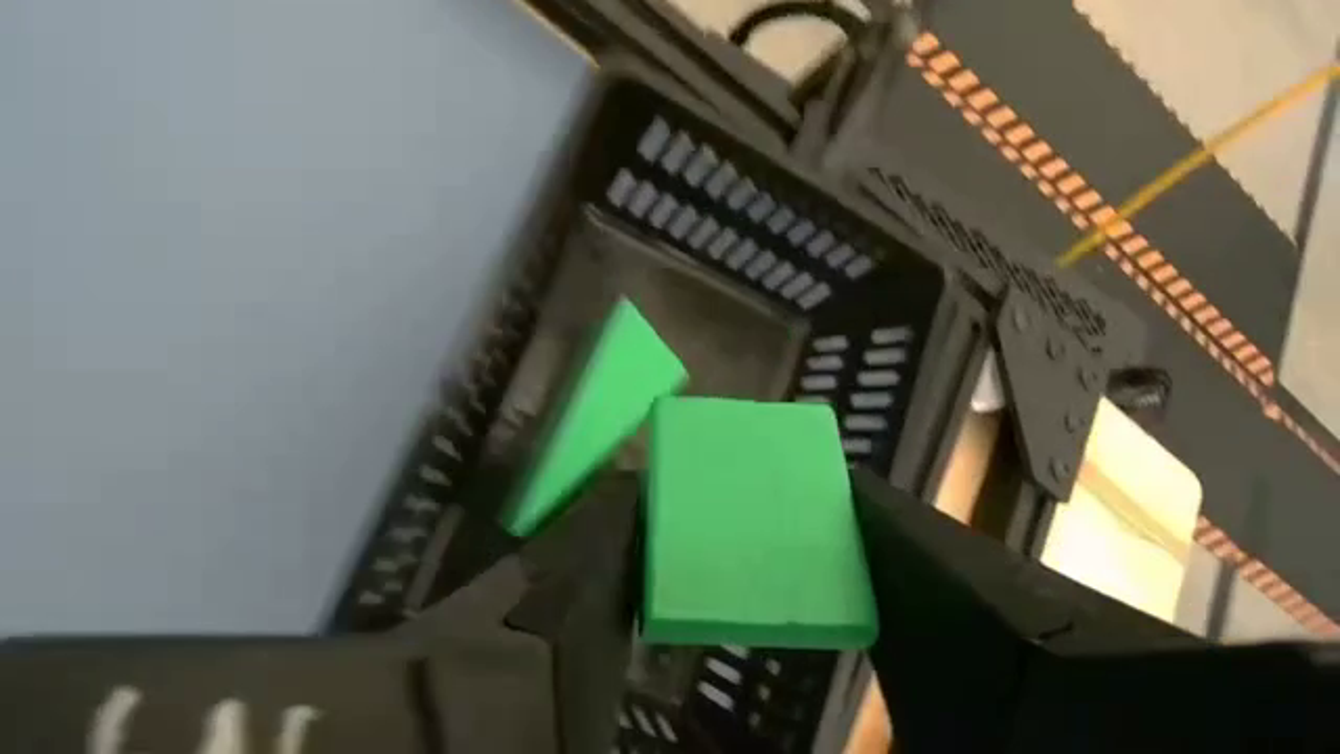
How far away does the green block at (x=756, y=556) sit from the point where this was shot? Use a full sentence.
The green block at (x=756, y=556) sits 8.9 cm from the camera.
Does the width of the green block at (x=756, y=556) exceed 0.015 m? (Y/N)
Y.
